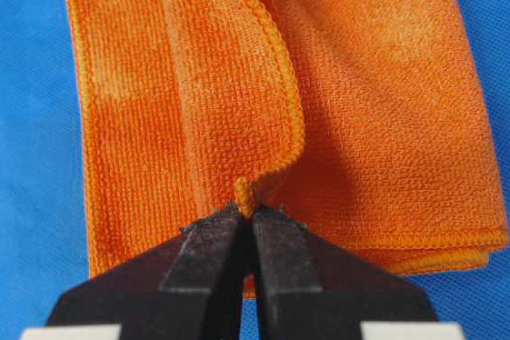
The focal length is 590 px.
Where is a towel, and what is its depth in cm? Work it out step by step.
Location: (318, 94)
Edge pixels: (83, 123), (488, 123)
Span in the image = 488 − 83 = 405 px
Actual span ≈ 13.5 cm
Depth = focal length × actual span / span in the image = 590 × 13.5 / 405 = 19.7 cm
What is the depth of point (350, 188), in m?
0.192
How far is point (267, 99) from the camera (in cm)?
19.1
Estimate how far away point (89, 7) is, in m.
0.210
